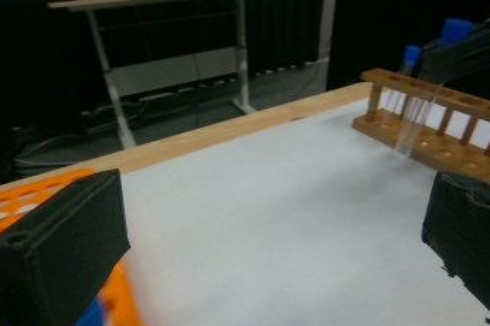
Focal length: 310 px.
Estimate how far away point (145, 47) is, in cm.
182.0
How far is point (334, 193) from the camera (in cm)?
35.0
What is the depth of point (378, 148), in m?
0.424
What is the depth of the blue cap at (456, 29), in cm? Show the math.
Real size ≈ 1.6 cm
Edge pixels: (454, 43), (458, 20)
Apparent size = √((458 - 454)² + (43 - 20)²) = 23 px
Depth = focal length · real size / apparent size = 310 · 1.6 / 23 = 21.6 cm
